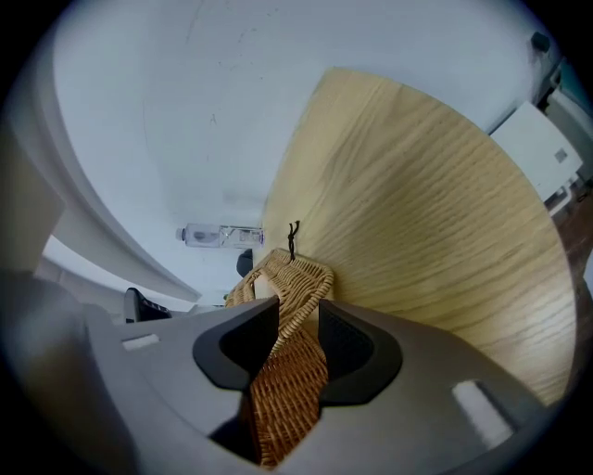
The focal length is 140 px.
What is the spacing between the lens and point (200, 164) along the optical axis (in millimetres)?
252

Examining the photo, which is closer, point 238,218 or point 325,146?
point 325,146

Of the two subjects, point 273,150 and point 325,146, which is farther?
point 273,150

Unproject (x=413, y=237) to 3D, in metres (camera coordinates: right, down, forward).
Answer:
(0.064, 0.003, 0.064)

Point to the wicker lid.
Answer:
[295, 287]

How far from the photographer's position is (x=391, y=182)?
7.7 cm

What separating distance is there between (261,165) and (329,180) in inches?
8.09

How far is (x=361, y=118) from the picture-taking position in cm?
9.6

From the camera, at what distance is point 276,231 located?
0.28 meters

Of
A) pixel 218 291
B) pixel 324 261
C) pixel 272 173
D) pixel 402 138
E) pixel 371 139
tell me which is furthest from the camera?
pixel 218 291

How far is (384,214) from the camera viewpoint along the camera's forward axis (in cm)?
8.2

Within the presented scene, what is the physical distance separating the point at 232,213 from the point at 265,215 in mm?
119

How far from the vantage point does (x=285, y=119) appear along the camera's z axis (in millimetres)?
206

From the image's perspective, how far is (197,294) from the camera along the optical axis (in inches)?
66.66

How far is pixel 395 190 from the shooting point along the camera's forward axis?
0.244 ft

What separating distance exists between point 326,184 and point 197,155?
277 millimetres

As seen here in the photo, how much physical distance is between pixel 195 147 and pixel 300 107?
213 mm

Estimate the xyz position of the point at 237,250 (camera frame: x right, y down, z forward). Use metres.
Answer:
(-0.293, 0.090, 0.648)
